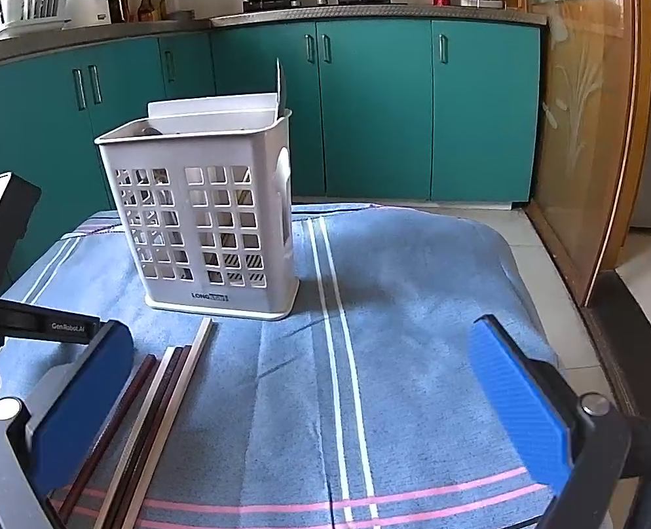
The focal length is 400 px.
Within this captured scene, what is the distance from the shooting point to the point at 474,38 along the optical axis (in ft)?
3.892

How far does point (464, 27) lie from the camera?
1.168 meters

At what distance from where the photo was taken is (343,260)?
1.259 feet

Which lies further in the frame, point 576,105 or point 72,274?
point 576,105

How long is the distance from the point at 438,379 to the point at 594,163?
39.61 inches

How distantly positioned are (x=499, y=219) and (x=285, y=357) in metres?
1.397

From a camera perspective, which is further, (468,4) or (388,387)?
(468,4)

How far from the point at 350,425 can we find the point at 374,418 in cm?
1.6

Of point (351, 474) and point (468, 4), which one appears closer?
point (351, 474)

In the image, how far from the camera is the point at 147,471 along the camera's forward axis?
20.5cm

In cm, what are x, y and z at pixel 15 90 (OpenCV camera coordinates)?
(-60.2, -31.5, 55.4)

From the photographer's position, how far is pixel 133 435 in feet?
0.738

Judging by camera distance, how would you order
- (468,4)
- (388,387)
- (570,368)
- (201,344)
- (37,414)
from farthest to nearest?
(468,4), (570,368), (201,344), (388,387), (37,414)

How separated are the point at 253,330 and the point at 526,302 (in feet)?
0.772

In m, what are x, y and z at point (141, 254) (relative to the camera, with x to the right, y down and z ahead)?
(-0.153, -0.005, 0.313)

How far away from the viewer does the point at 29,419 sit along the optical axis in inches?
2.50

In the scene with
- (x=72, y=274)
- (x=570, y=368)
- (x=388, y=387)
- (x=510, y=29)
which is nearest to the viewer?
(x=388, y=387)

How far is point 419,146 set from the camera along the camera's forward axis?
4.738 ft

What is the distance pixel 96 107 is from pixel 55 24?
0.826 ft

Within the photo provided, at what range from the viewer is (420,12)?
1160 mm

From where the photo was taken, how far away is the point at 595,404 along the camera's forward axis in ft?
0.226

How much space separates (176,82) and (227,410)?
1202mm

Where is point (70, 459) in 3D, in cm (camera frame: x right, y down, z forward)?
(-5.5, 4.6, 7.0)
